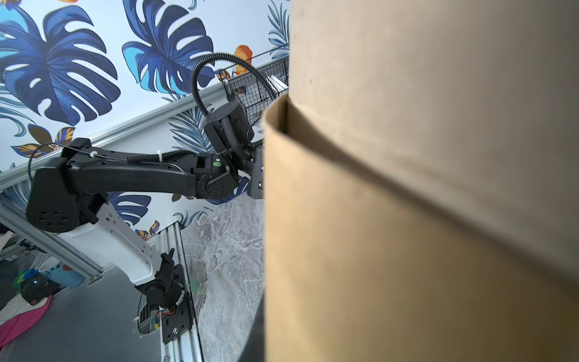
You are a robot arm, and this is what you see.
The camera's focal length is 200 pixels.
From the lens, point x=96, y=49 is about 50.3 cm away.
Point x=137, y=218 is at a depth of 73.1 cm.
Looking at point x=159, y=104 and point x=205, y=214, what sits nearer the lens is point x=159, y=104.
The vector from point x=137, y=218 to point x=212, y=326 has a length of 45.9 cm.
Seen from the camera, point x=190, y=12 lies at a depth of 56.6 cm.
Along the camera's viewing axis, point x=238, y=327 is 49.5 cm out.
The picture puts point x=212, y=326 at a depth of 51.0 cm.
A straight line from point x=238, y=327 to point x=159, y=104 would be 62.1 cm long.
